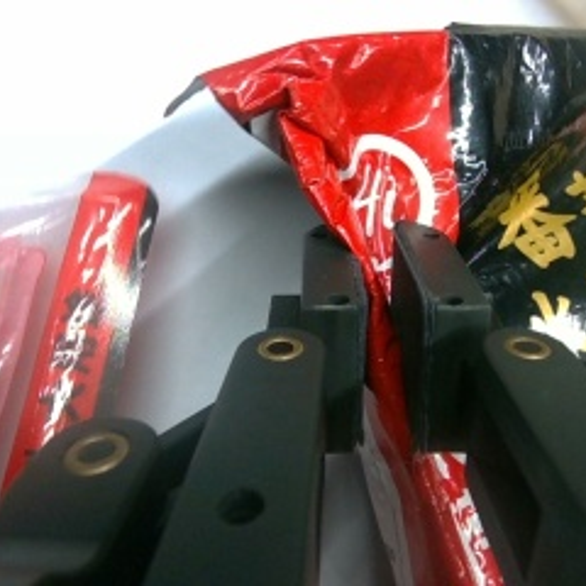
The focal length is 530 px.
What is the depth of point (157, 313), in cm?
11.6
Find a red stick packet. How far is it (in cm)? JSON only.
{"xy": [81, 318], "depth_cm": 9.8}
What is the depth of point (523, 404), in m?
0.06
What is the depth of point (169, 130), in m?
0.13
